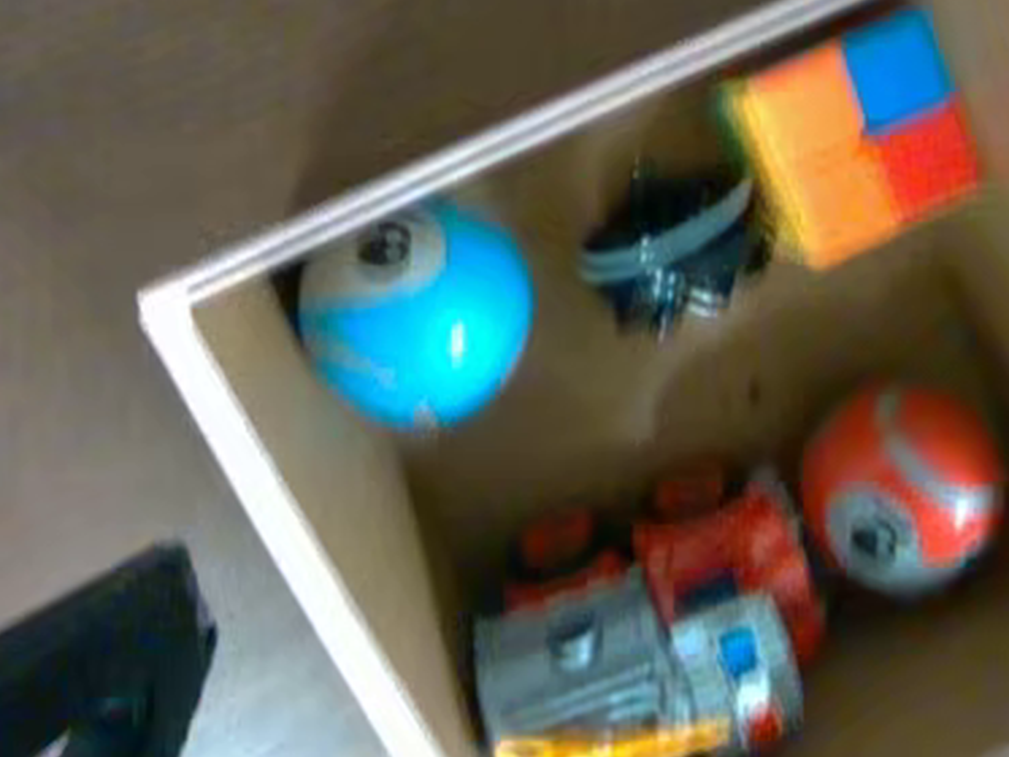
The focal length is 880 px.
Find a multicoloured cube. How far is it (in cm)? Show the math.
Location: (842, 117)
Edges: (760, 182), (957, 98)
Size in the image = sqrt((957 - 760)^2 + (182 - 98)^2) = 214 px
Real size: about 5.5 cm
Depth = focal length * real size / size in the image = 880 * 5.5 / 214 = 22.6 cm
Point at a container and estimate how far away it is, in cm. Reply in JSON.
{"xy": [999, 306], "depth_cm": 25.6}
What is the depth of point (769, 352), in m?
0.284
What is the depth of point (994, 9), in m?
0.192
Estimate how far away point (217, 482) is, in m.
0.270
